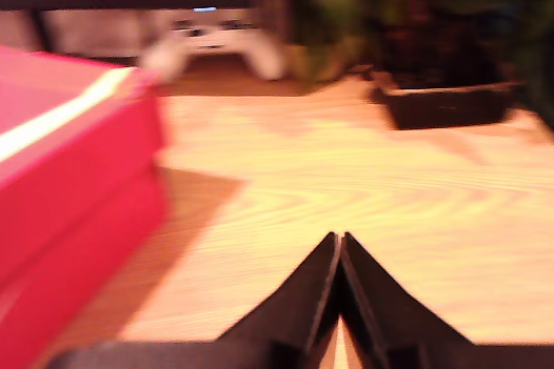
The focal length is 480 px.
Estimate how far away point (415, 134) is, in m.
0.448
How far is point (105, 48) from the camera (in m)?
0.614
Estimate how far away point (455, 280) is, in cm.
29.6
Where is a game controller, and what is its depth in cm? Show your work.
Location: (167, 58)
Edges: (144, 52), (279, 48)
Size in the image = √((279 − 144)² + (52 − 48)²) = 135 px
Physical size ≈ 15.4 cm
Distance from the camera = focal length × physical size / size in the image = 480 × 15.4 / 135 = 54.8 cm
